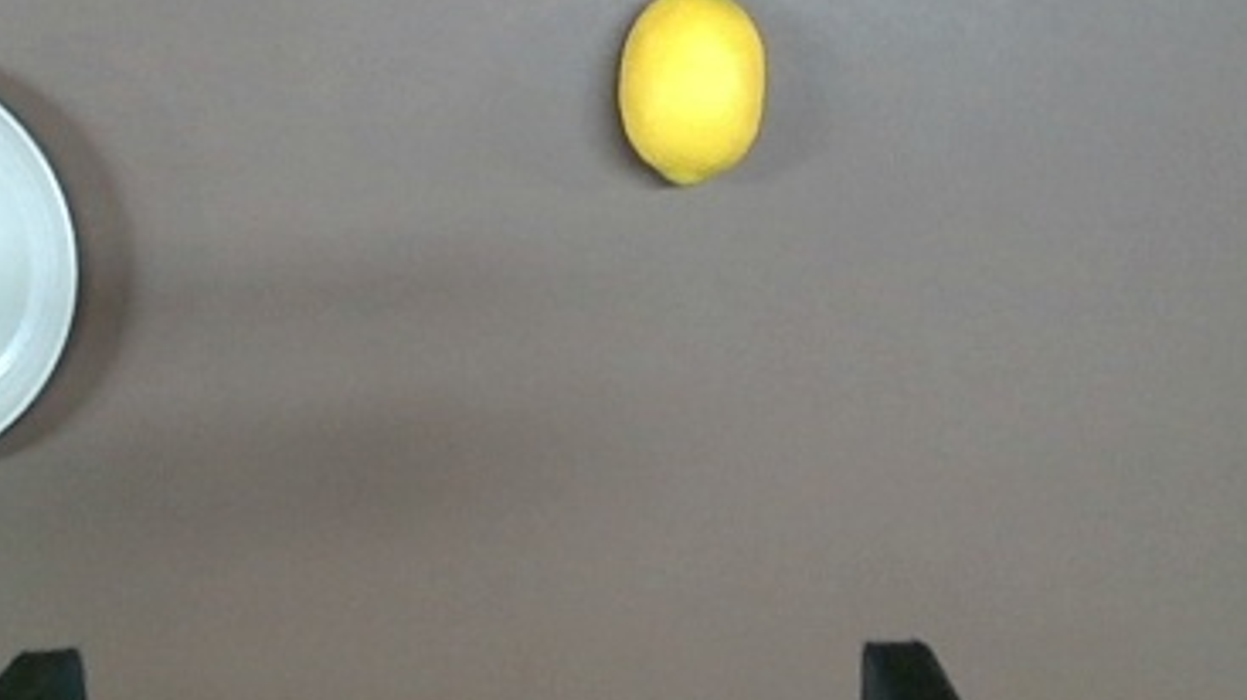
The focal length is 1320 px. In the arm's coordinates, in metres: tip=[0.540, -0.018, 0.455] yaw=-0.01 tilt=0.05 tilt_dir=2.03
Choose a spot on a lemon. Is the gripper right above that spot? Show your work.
Lemon: at (698, 62)
Where the gripper would land: (555, 239)
Error right in the image ≈ 0.064 m
Error up in the image ≈ 0.082 m
Image right, in the arm's axes = (cos(yaw), sin(yaw)) = (cos(-0.01), sin(-0.01)) = (1.000, -0.010)
Image up, in the arm's axes = (-sin(yaw), cos(yaw)) = (0.010, 1.000)
Move = error right * image right + error up * image up = 0.064 * (1.000, -0.010) + 0.082 * (0.010, 1.000) = (0.065, 0.081) m
Target = tip + move = (0.540, -0.018) + (0.065, 0.081) = (0.605, 0.063) m
Distance to move = sqrt(0.065^2 + 0.081^2) = 0.104 m
Lined up (within 0.02 m)? 0.104 >= 0.02, so no
